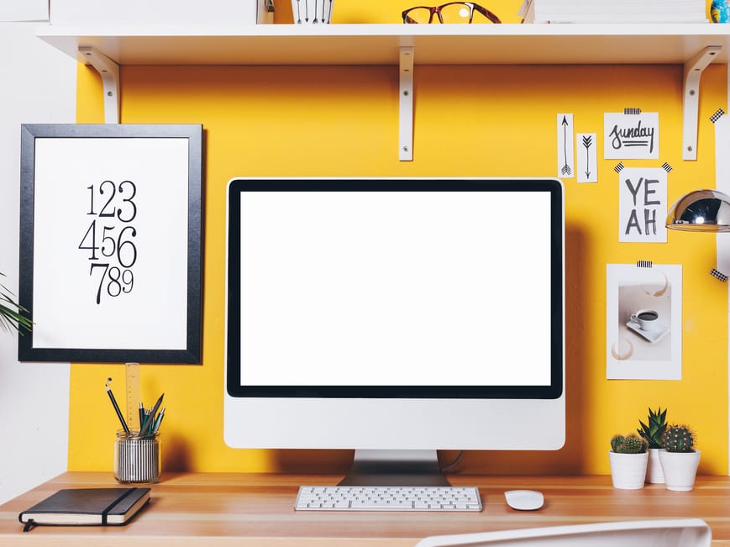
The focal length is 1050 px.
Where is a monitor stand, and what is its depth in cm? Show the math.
Location: (395, 469)
Edge pixels: (351, 469), (440, 469)
Size in pixels = 440 - 351 = 89 px
Physical size ≈ 14.9 cm
Depth = focal length * physical size / size in pixels = 1050 * 14.9 / 89 = 175.8 cm
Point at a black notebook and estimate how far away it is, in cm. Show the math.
Location: (86, 507)
Edge pixels: (19, 515), (149, 498)
Size in pixels = sqrt((149 - 19)^2 + (515 - 498)^2) = 131 px
Physical size ≈ 19.1 cm
Depth = focal length * physical size / size in pixels = 1050 * 19.1 / 131 = 153.1 cm
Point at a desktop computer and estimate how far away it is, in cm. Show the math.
Location: (393, 318)
Edge pixels: (227, 318), (562, 318)
Size in pixels = 562 - 227 = 335 px
Physical size ≈ 54.5 cm
Depth = focal length * physical size / size in pixels = 1050 * 54.5 / 335 = 170.8 cm
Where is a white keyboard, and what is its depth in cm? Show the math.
Location: (389, 499)
Edge pixels: (296, 497), (481, 502)
Size in pixels = sqrt((481 - 296)^2 + (502 - 497)^2) = 185 px
Physical size ≈ 28.3 cm
Depth = focal length * physical size / size in pixels = 1050 * 28.3 / 185 = 160.6 cm
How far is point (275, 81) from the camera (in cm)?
193.1
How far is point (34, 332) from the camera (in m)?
1.909
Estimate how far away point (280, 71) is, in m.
1.930
